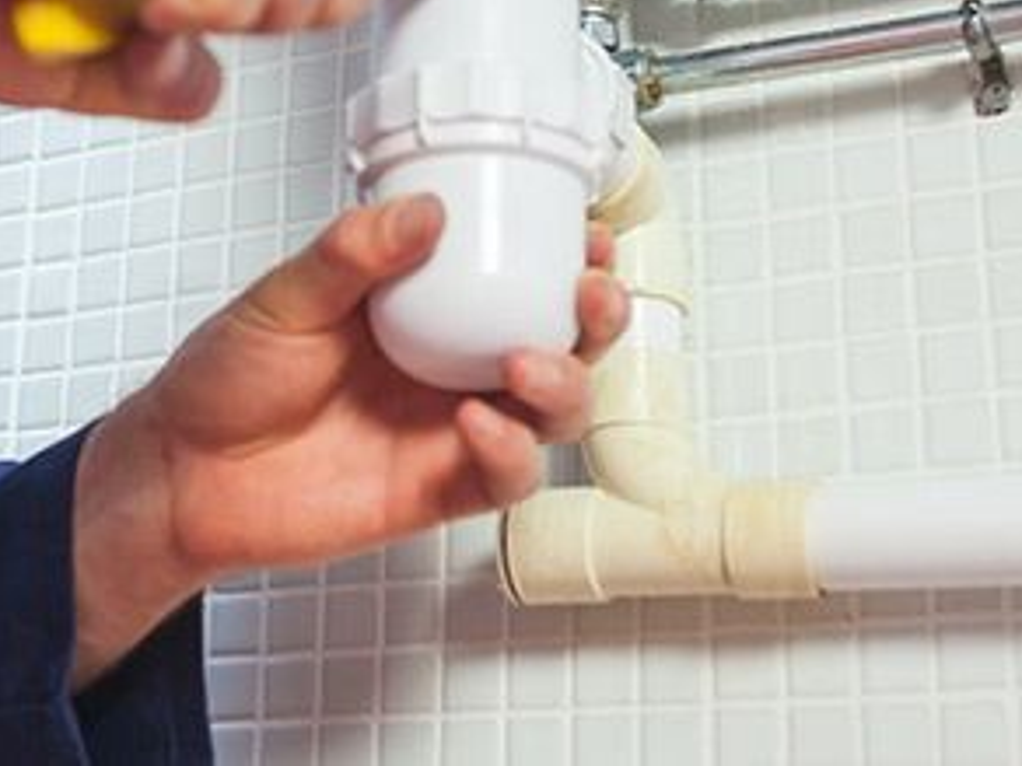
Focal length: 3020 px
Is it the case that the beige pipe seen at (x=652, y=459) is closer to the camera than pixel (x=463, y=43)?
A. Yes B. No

B

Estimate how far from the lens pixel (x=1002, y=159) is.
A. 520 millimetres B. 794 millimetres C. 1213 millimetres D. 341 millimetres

C

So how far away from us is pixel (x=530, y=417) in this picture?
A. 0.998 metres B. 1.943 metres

A

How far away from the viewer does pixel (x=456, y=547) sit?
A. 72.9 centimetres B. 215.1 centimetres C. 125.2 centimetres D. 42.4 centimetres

C

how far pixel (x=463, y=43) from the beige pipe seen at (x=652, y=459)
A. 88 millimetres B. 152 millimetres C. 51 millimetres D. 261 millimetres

D

